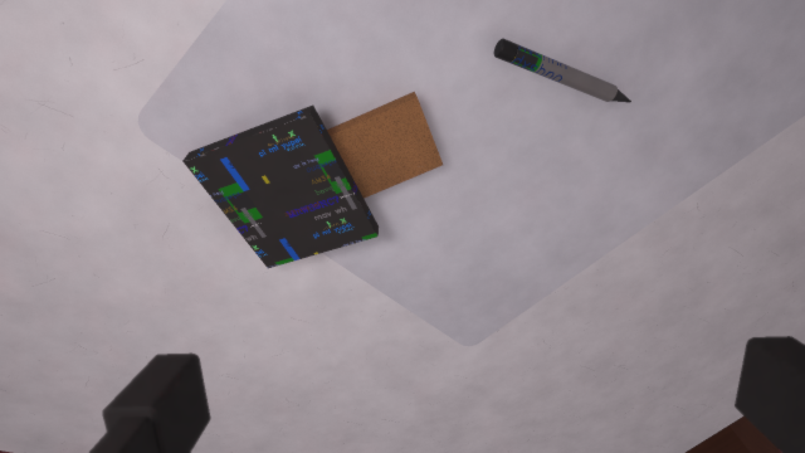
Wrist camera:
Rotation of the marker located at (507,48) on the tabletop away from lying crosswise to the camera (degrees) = 22 degrees
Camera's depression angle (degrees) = 54 degrees
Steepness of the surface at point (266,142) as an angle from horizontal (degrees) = 10 degrees
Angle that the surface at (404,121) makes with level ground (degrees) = 0 degrees
